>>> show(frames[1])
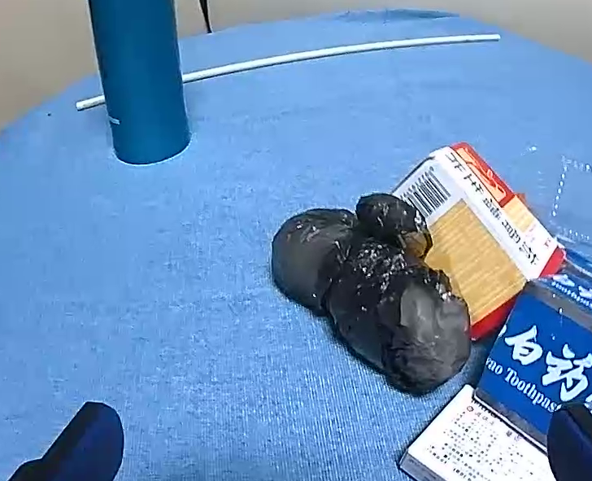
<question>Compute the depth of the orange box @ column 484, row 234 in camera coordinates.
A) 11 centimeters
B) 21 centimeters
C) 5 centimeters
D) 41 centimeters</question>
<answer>B</answer>
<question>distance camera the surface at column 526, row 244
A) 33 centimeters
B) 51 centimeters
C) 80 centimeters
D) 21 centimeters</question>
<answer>D</answer>
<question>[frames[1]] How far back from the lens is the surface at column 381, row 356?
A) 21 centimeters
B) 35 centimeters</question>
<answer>A</answer>
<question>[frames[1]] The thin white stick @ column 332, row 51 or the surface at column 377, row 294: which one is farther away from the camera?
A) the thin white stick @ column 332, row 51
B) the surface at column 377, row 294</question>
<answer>A</answer>
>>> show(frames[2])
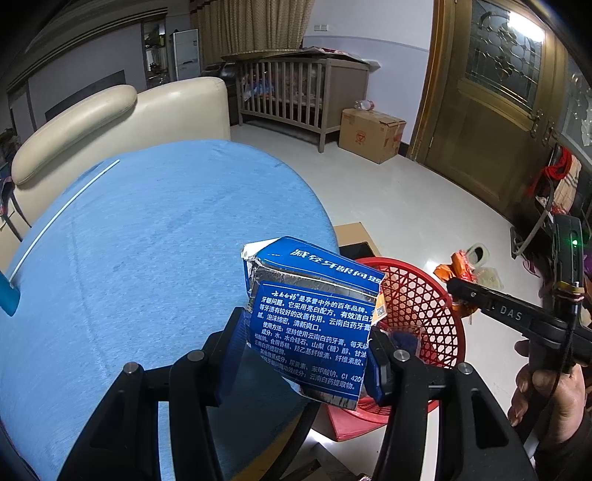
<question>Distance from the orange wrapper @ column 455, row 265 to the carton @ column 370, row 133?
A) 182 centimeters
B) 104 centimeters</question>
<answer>A</answer>
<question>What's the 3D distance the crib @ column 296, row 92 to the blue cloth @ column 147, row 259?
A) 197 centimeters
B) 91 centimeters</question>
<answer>A</answer>
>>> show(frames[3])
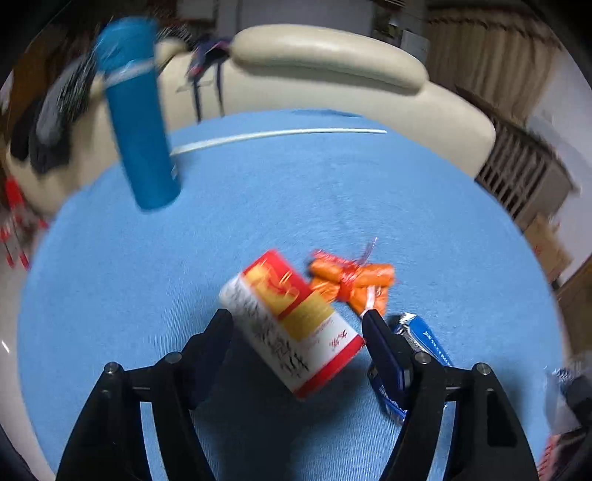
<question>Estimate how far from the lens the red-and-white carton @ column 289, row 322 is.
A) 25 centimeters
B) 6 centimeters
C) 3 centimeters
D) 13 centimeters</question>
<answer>D</answer>
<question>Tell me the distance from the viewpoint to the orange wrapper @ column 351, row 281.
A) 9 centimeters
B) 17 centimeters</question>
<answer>B</answer>
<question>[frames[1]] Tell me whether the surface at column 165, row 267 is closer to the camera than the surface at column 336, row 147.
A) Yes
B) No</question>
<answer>A</answer>
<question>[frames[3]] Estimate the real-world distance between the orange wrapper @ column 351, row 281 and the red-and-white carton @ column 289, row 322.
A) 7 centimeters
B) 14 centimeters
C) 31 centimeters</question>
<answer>A</answer>
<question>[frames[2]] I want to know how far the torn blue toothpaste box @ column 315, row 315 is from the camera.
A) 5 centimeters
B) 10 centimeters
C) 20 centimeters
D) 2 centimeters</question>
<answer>B</answer>
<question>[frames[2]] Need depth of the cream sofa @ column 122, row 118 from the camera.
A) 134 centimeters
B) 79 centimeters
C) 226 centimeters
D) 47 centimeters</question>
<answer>D</answer>
